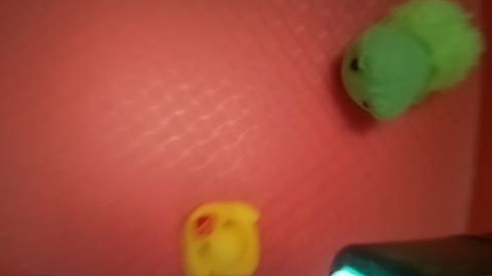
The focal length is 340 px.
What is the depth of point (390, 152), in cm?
15.8
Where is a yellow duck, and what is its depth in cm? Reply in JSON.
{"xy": [221, 242], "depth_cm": 14.3}
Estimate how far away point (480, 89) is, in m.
0.164
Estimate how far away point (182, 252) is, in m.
0.144
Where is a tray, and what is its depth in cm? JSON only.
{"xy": [102, 113], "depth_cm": 14.1}
